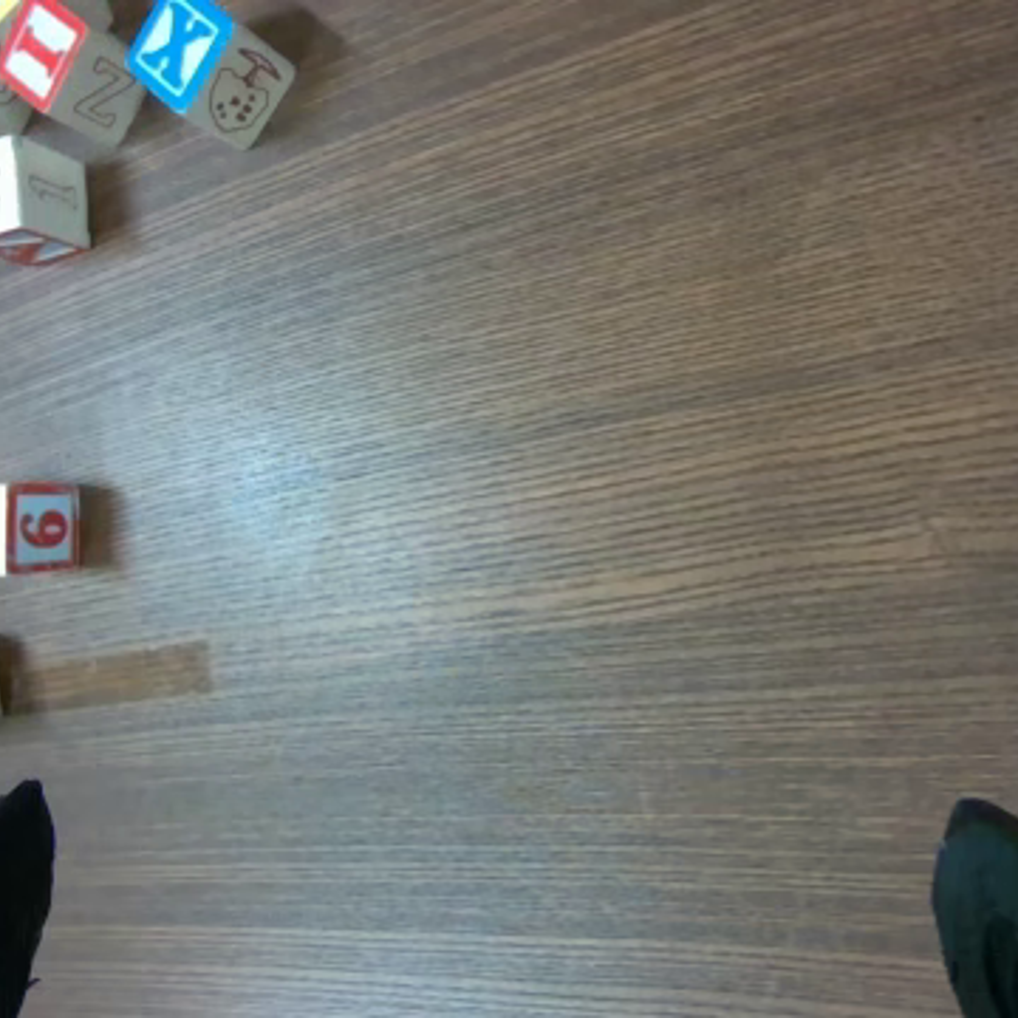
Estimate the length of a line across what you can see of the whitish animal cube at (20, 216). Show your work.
True size ~ 4.3 cm
Edge pixels: (13, 136), (25, 265)
Apparent size = sqrt((25 - 13)**2 + (265 - 136)**2) = 130 px
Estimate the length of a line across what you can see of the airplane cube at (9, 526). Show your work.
True size ~ 2.8 cm
Edge pixels: (9, 484), (9, 572)
Apparent size = 572 - 484 = 88 px
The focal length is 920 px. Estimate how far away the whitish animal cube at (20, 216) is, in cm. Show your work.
Distance from the camera = focal length * true size / apparent size = 920 * 4.3 / 130 = 30.4 cm
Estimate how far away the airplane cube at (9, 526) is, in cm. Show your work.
Distance from the camera = focal length * true size / apparent size = 920 * 2.8 / 88 = 29.3 cm
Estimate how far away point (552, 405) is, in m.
0.248
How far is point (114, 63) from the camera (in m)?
0.285
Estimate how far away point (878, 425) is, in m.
0.216
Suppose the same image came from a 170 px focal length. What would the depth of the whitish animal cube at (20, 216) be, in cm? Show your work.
Distance from the camera = focal length * true size / apparent size = 170 * 4.3 / 130 = 5.6 cm
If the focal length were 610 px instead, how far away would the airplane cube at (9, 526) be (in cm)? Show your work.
Distance from the camera = focal length * true size / apparent size = 610 * 2.8 / 88 = 19.4 cm
